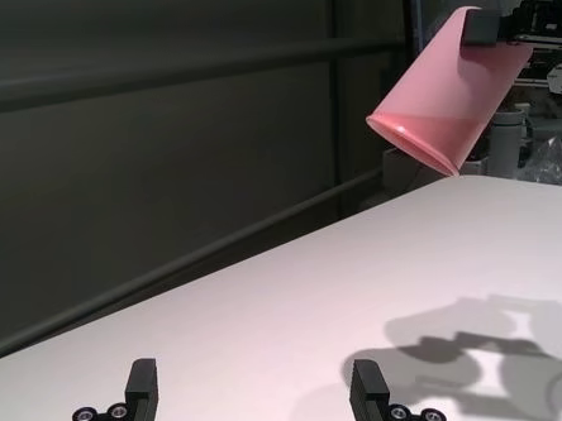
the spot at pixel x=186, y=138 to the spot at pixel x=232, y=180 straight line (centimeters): 18.8
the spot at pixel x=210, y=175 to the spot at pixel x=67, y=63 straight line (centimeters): 42.7
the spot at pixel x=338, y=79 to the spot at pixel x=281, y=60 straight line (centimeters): 55.3
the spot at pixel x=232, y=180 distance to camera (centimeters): 126.9
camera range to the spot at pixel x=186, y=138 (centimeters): 113.0
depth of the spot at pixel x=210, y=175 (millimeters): 1205
